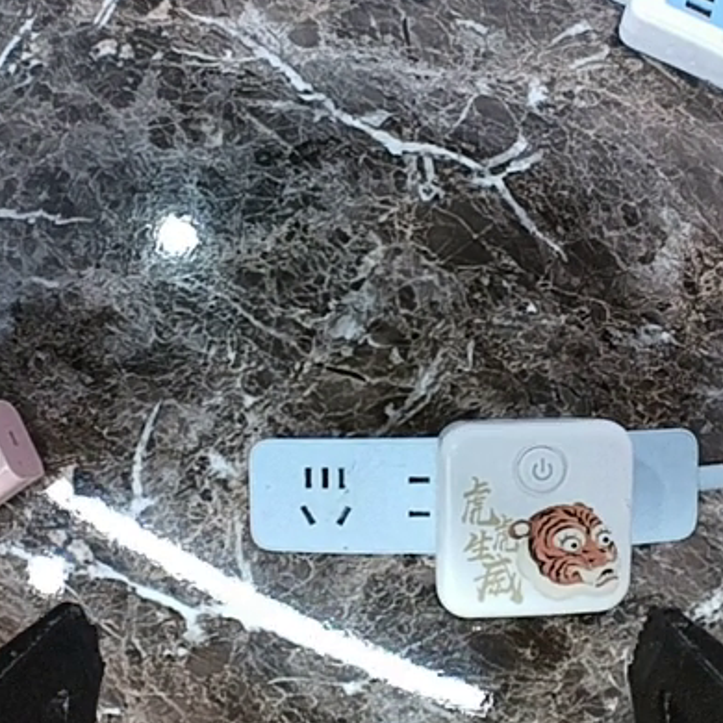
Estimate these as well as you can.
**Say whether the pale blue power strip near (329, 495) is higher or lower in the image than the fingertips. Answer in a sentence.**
The pale blue power strip near (329, 495) is higher in the image.

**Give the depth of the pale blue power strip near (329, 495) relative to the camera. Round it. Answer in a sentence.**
Relative to the camera, the pale blue power strip near (329, 495) sits at a depth of 23 cm.

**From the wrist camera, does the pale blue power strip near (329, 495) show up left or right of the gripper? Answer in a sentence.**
The side of the gripper that the pale blue power strip near (329, 495) is on is the left.

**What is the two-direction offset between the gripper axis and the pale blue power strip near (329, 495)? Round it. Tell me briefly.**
Move 1 cm to the left and 7 cm down.

